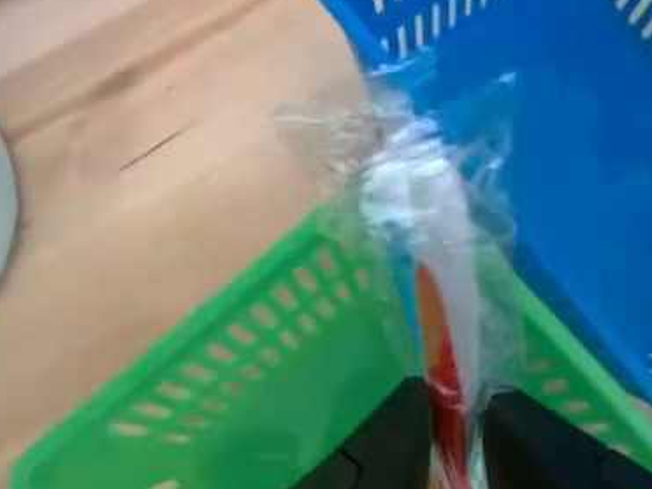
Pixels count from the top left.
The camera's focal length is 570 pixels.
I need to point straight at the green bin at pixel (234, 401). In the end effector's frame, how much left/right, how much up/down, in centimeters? Left 6.2 centimeters and down 2.9 centimeters
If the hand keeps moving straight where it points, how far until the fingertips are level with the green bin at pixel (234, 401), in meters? 0.055 meters
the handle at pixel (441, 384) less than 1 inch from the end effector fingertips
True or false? True
